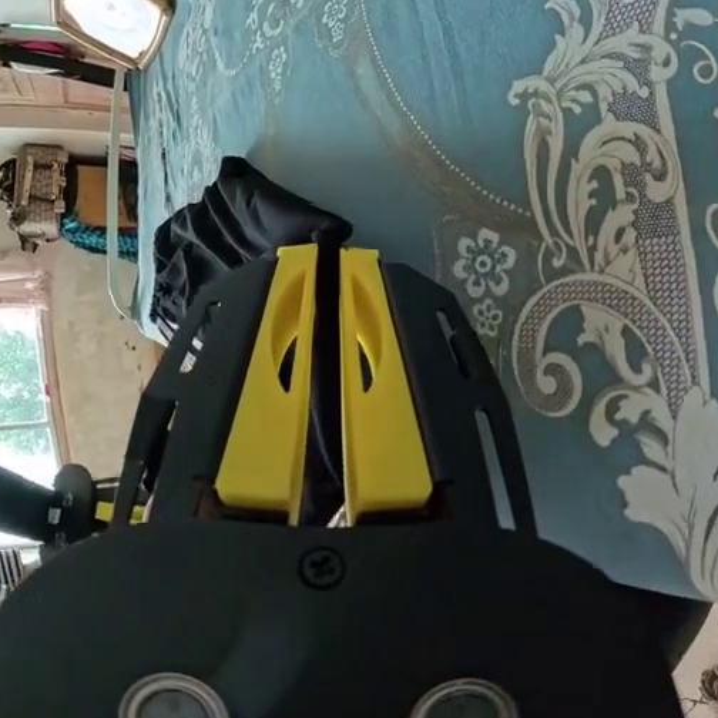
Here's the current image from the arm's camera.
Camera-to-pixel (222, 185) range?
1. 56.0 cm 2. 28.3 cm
1.
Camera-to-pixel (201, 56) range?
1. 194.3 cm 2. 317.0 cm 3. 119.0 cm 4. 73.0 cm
4.
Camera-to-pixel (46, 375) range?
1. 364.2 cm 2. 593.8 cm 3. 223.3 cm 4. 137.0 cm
1.
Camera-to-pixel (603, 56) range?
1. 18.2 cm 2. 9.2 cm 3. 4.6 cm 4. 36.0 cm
1.
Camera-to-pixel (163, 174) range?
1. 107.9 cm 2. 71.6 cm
1.
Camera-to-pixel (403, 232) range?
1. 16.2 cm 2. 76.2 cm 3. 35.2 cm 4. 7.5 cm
3.
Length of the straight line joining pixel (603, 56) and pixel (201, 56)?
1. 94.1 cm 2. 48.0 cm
1.
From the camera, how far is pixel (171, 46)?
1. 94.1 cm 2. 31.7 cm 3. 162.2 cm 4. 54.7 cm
1.
